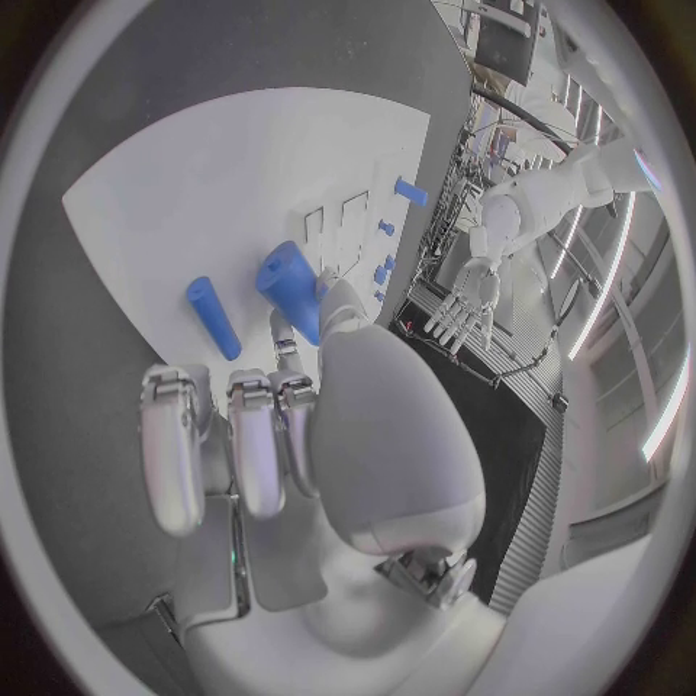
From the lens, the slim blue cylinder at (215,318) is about 3.8 inches away.
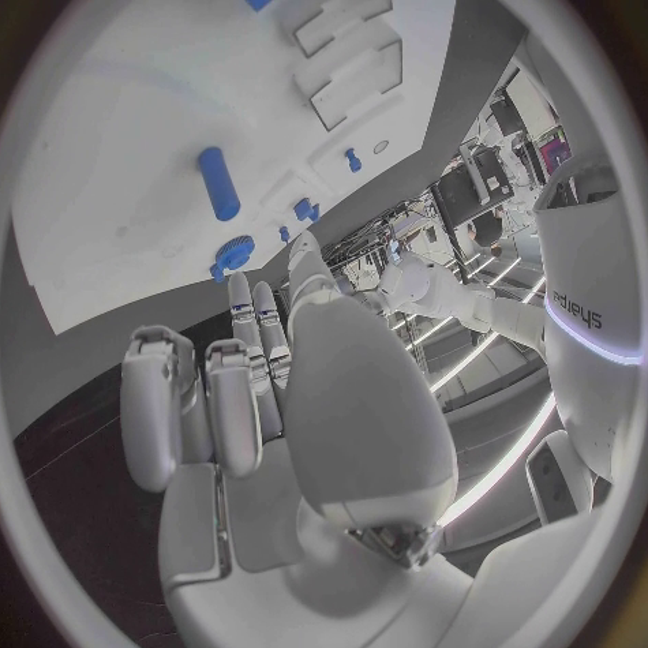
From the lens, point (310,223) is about 13.5 inches away.
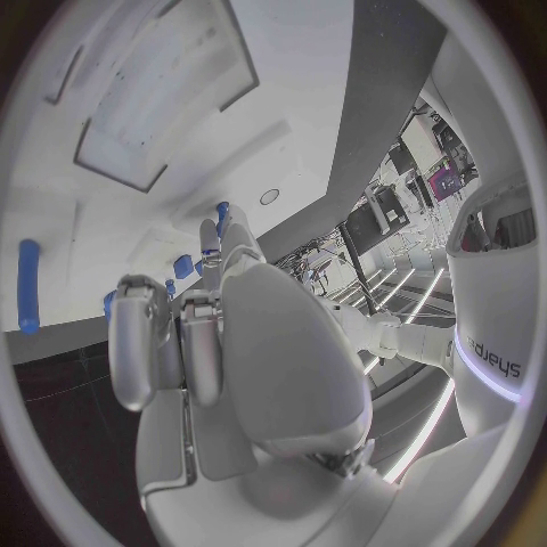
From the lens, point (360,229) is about 44.4 inches away.
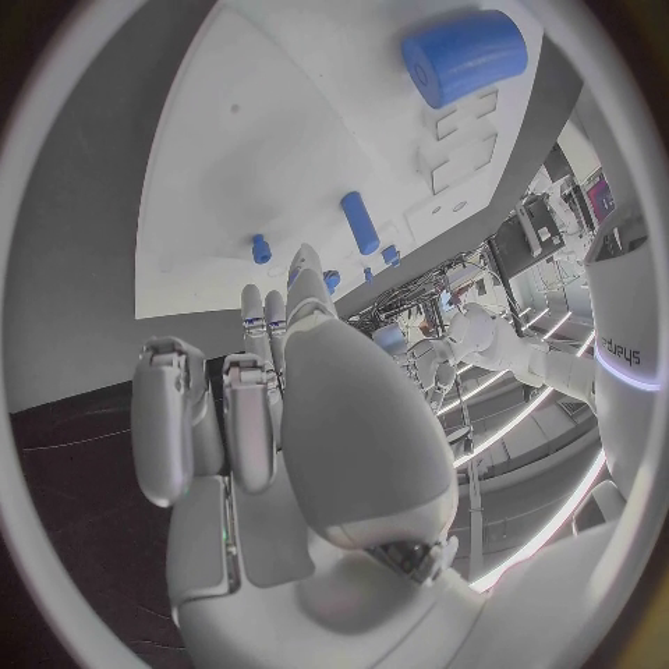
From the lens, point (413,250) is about 13.5 inches away.
